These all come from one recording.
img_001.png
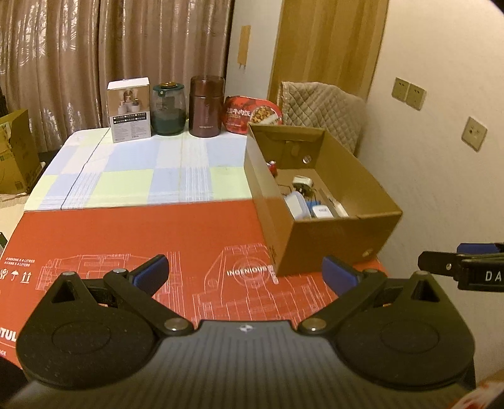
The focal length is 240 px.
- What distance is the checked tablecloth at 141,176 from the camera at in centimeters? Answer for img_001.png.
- 54.5 cm
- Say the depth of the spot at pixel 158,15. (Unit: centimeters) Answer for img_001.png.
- 106.8 cm
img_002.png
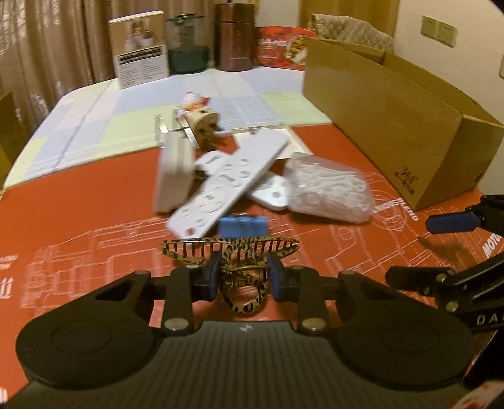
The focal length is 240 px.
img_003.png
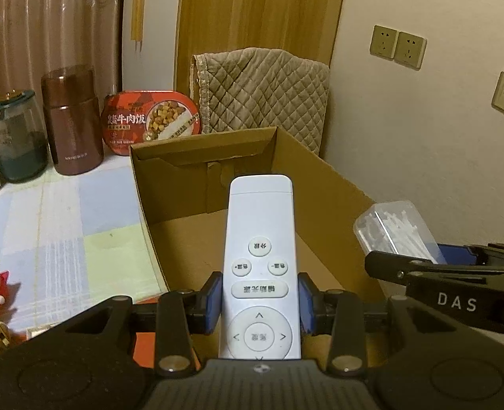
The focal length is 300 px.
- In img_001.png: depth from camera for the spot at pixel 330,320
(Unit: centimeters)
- 6.2 cm
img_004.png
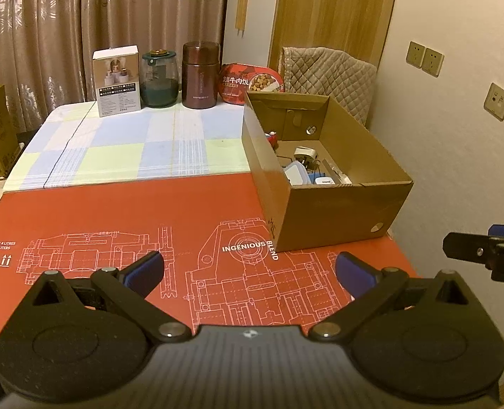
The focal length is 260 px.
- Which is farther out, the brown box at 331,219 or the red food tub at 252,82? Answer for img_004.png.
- the red food tub
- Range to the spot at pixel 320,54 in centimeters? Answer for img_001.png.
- 75.5 cm
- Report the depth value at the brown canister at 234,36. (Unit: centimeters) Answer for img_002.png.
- 48.6 cm
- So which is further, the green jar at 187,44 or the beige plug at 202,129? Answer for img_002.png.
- the green jar
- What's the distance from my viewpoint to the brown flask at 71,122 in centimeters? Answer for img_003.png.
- 44.0 cm
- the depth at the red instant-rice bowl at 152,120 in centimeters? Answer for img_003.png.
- 53.8 cm
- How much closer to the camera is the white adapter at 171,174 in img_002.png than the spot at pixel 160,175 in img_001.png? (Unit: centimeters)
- 37.2 cm
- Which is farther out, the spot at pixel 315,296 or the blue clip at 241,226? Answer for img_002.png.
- the blue clip at 241,226
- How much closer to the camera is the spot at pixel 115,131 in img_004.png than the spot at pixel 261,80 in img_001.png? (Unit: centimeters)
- 26.4 cm
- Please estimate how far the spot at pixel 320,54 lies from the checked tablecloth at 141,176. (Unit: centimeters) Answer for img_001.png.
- 77.6 cm
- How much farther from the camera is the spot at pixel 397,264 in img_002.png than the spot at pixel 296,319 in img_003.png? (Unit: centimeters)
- 5.2 cm
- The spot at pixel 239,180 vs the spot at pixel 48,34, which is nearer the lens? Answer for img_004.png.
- the spot at pixel 239,180
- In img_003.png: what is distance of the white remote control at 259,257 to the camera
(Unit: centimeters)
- 15.0 cm
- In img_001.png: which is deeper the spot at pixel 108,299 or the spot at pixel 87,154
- the spot at pixel 87,154
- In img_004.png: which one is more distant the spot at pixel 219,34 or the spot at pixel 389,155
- the spot at pixel 219,34
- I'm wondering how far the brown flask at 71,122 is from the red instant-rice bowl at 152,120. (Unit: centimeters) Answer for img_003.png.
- 16.1 cm
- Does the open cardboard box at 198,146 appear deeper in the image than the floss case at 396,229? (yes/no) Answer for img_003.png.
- yes
